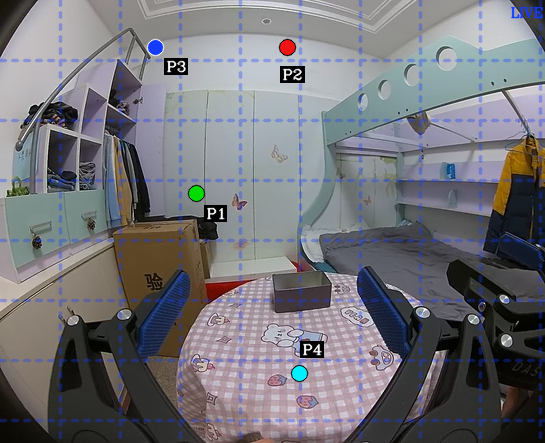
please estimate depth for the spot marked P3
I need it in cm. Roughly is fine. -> 134 cm
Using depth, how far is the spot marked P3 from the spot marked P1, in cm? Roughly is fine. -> 156 cm
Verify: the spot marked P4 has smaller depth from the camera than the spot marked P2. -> yes
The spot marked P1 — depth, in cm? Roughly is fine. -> 160 cm
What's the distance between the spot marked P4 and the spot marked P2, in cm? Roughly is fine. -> 234 cm
